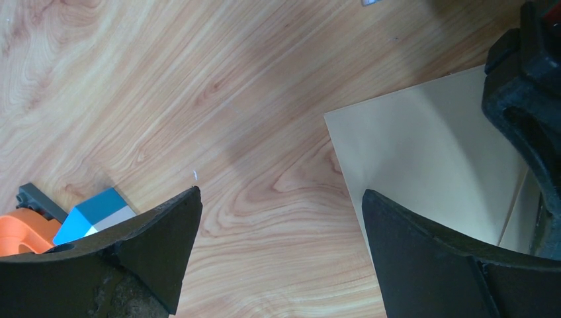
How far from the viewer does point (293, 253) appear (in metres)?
0.186

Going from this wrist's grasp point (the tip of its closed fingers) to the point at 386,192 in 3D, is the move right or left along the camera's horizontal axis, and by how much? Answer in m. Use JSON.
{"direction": "right", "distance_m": 0.053}

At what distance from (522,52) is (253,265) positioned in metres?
0.188

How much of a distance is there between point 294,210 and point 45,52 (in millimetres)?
210

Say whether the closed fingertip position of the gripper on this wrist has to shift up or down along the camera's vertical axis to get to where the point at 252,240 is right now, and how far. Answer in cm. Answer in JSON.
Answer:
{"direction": "down", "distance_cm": 3.7}

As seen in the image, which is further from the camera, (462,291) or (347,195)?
(347,195)

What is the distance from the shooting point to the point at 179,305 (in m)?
0.260

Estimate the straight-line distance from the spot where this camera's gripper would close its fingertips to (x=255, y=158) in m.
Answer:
0.033

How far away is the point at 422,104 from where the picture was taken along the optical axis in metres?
0.126

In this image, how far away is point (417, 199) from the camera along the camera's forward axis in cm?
14.2

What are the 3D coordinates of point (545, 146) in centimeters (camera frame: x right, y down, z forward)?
(6.4, -0.4, 7.0)

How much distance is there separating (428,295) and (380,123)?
0.078 m

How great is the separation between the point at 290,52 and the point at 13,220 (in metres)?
0.298

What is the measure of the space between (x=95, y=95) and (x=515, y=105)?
233mm

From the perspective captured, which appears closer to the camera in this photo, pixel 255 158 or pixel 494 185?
pixel 494 185

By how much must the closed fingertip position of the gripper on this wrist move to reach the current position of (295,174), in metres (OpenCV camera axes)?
(0.007, -0.010, 0.015)

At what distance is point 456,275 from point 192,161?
161 millimetres

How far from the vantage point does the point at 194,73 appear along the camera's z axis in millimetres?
165

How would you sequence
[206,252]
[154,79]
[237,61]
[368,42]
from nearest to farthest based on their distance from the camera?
[368,42]
[237,61]
[154,79]
[206,252]

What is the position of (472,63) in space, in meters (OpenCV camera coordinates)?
(0.076, -0.040, 0.115)

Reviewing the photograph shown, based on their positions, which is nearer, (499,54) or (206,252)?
(499,54)

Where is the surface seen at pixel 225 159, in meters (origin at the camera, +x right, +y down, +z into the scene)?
(-0.037, -0.001, 0.179)

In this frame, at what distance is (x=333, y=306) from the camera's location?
0.190 metres

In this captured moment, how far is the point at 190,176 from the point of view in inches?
7.69

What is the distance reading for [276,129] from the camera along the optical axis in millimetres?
158

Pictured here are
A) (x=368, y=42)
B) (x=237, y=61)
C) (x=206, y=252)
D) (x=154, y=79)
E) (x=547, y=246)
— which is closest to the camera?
(x=547, y=246)

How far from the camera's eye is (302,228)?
6.94 inches
